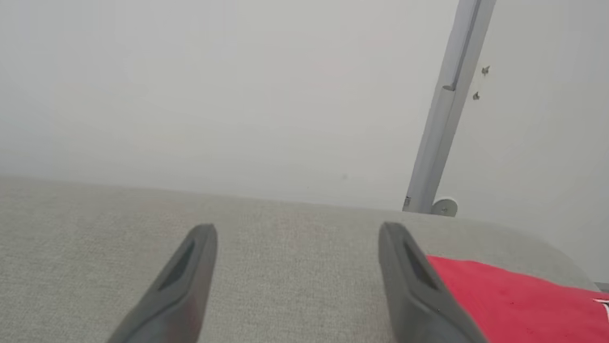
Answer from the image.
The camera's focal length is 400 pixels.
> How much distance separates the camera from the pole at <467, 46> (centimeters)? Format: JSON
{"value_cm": 58.0}
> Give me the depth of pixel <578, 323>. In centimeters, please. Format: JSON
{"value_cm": 27.9}
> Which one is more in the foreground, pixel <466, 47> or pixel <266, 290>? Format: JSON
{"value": "pixel <266, 290>"}
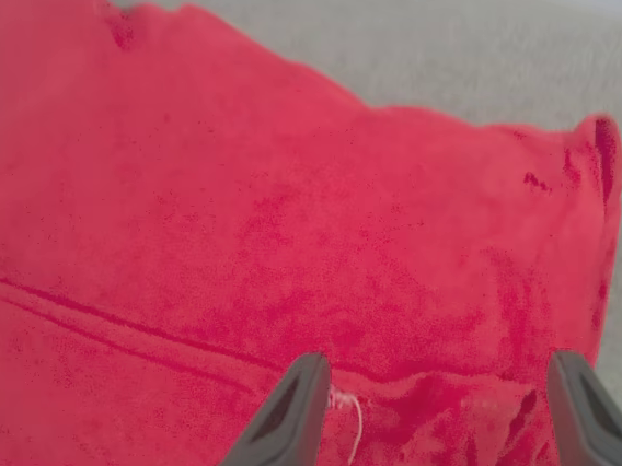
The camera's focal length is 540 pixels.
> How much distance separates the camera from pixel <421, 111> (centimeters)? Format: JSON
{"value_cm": 21.9}
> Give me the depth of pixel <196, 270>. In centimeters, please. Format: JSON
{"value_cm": 20.4}
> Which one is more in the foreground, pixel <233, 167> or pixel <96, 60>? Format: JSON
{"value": "pixel <233, 167>"}
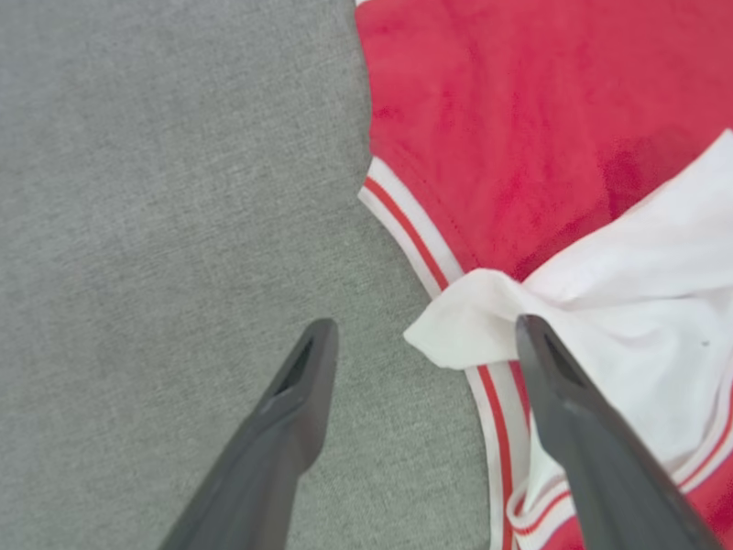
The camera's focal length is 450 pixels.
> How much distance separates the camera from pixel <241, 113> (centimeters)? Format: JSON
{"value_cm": 20.4}
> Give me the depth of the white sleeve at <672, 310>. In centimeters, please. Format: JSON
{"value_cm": 14.9}
